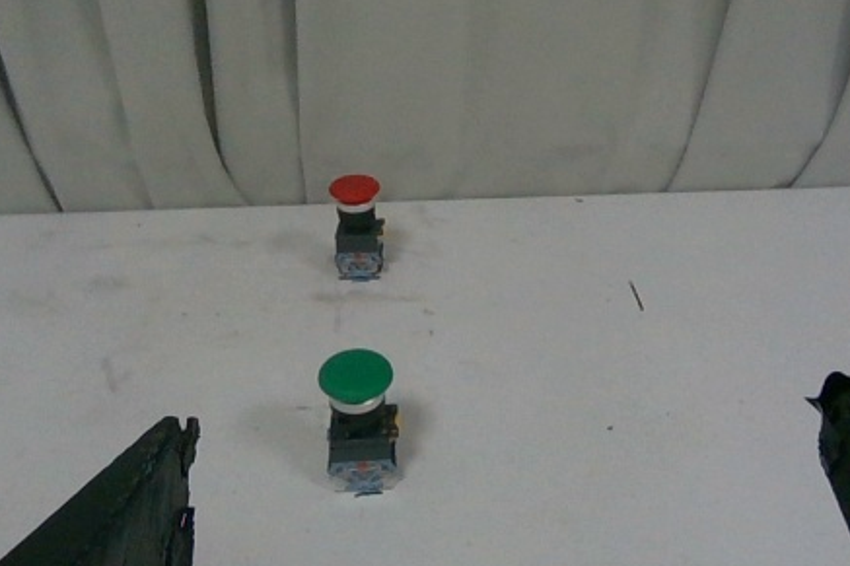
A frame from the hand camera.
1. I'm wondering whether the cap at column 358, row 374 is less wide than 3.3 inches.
yep
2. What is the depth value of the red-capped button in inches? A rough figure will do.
23
